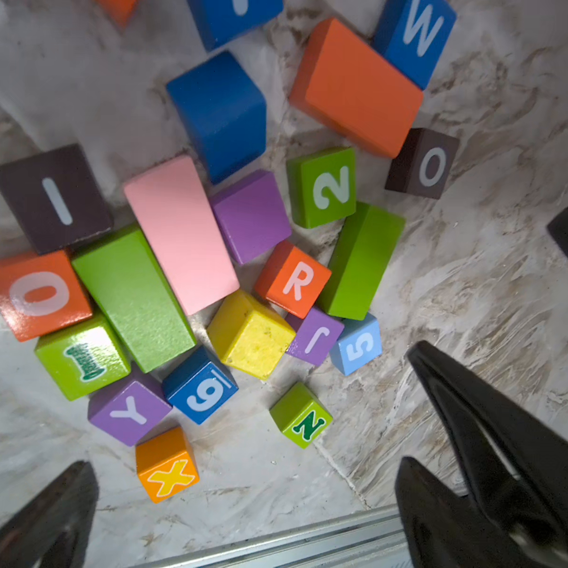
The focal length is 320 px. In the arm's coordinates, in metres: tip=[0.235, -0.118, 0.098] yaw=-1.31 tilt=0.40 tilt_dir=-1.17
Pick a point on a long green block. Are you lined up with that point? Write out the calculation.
Long green block: at (360, 260)
Spot straight below the gripper: (189, 348)
Error right in the picture ~ 0.097 m
Error up in the picture ~ 0.030 m
Picture right, in the arm's axes = (cos(yaw), sin(yaw)) = (cos(-1.31), sin(-1.31)) = (0.258, -0.966)
Picture up, in the arm's axes = (-sin(yaw), cos(yaw)) = (0.966, 0.258)
Move = error right * picture right + error up * picture up = 0.097 * (0.258, -0.966) + 0.030 * (0.966, 0.258) = (0.054, -0.086) m
Target = tip + move = (0.235, -0.118) + (0.054, -0.086) = (0.289, -0.204) m
Length of the move = sqrt(0.054**2 + (-0.086)**2) = 0.102 m
Lined up (within 0.02 m)? 0.102 >= 0.02, so no
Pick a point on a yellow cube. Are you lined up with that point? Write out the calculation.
Yellow cube: at (251, 336)
Spot straight below the gripper: (189, 348)
Error right in the picture ~ 0.026 m
Error up in the picture ~ 0.009 m
Picture right, in the arm's axes = (cos(yaw), sin(yaw)) = (cos(-1.31), sin(-1.31)) = (0.258, -0.966)
Picture up, in the arm's axes = (-sin(yaw), cos(yaw)) = (0.966, 0.258)
Move = error right * picture right + error up * picture up = 0.026 * (0.258, -0.966) + 0.009 * (0.966, 0.258) = (0.015, -0.023) m
Target = tip + move = (0.235, -0.118) + (0.015, -0.023) = (0.250, -0.141) m
Length of the move = sqrt(0.015**2 + (-0.023)**2) = 0.027 m
Lined up (within 0.02 m)? 0.027 >= 0.02, so no
